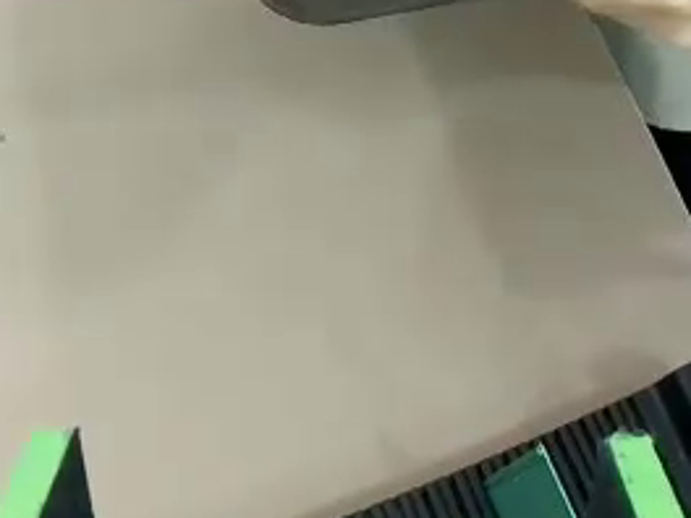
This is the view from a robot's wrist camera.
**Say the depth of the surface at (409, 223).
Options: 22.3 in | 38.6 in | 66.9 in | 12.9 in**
22.3 in

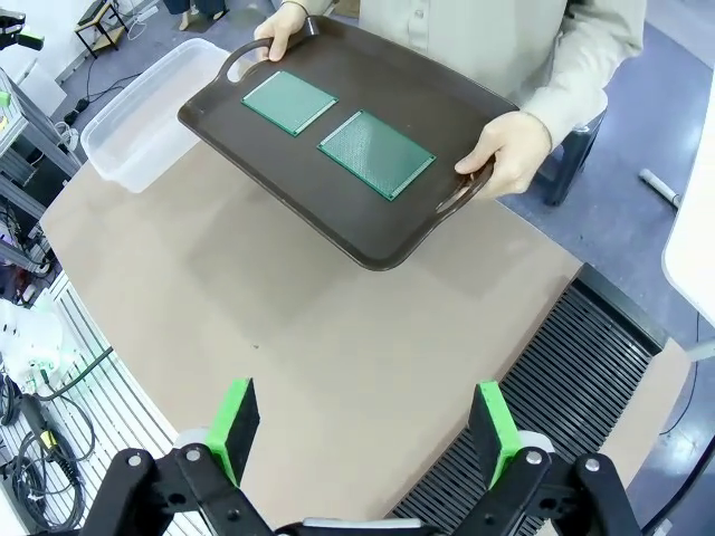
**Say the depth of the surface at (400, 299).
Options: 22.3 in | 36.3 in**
22.3 in

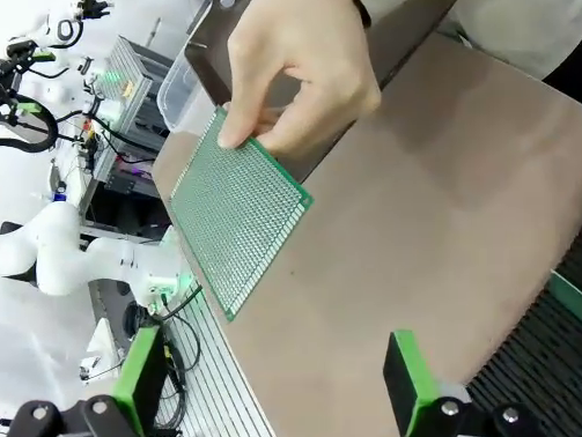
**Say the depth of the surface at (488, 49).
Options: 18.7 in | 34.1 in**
18.7 in

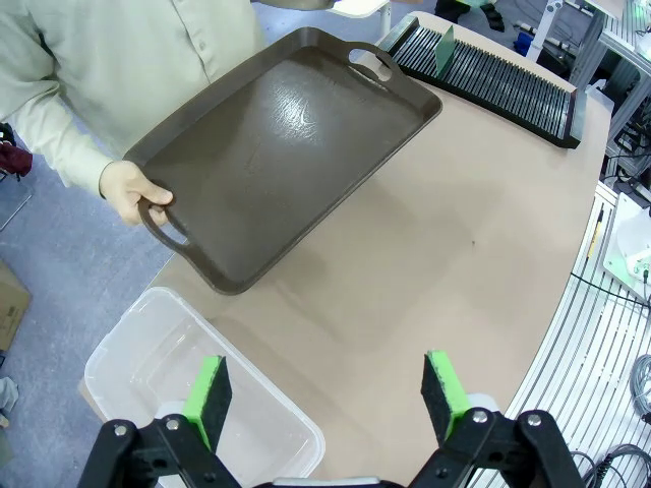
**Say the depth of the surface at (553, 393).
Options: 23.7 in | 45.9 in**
23.7 in

